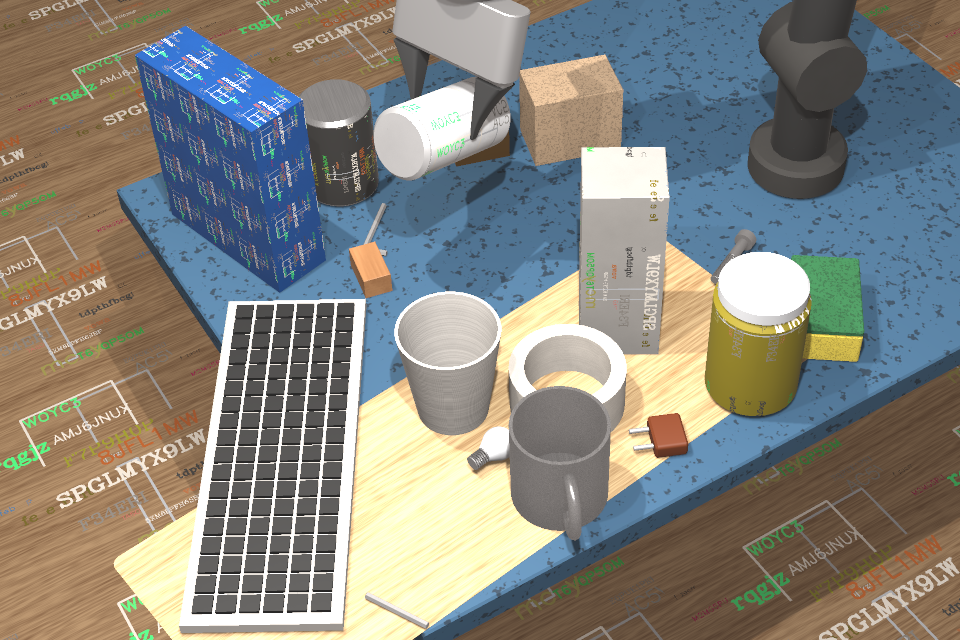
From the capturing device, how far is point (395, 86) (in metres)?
1.746

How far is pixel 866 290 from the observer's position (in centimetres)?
151.0

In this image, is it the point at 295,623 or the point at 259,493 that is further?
the point at 259,493

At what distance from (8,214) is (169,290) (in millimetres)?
337

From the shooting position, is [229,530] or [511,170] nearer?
[229,530]

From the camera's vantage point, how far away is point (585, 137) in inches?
64.41

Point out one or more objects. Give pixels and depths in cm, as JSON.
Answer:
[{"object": "jar", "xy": [757, 333], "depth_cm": 132.5}, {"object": "can", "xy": [341, 141], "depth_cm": 155.0}]

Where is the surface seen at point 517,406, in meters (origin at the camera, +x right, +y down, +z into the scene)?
(0.031, 0.071, 1.309)

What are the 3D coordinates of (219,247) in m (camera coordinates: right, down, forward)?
(-0.257, -0.072, 1.576)

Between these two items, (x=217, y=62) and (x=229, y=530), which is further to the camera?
(x=217, y=62)

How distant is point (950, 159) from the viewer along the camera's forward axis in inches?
64.33

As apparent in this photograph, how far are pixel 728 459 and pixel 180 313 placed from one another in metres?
1.230

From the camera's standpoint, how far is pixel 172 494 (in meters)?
2.168

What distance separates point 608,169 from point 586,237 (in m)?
0.060

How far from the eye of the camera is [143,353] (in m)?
2.349

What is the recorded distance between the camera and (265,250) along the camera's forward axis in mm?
1502

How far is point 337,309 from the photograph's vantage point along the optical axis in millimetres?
1492

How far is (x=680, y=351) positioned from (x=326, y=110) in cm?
41.5
